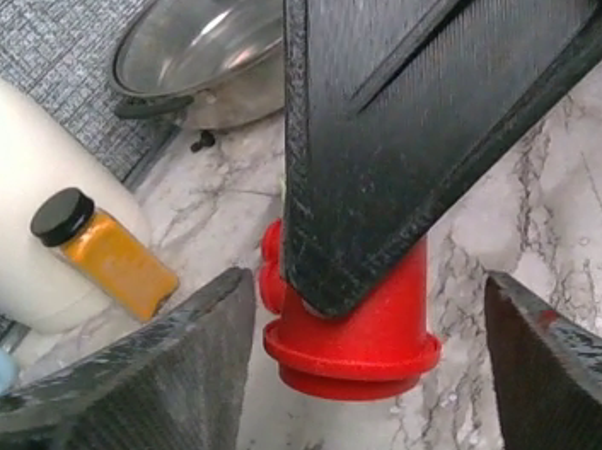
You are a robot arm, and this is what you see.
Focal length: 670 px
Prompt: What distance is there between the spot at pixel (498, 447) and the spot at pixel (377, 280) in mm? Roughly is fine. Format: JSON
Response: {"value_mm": 242}

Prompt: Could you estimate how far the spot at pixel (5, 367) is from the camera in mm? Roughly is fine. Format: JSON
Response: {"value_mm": 497}

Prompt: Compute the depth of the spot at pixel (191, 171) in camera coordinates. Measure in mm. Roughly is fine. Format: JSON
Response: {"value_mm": 626}

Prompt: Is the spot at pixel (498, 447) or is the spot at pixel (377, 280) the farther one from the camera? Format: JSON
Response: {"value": "spot at pixel (498, 447)"}

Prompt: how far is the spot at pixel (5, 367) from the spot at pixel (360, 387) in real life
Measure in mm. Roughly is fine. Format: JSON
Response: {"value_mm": 433}

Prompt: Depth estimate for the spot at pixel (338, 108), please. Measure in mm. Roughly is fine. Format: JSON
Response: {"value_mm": 117}

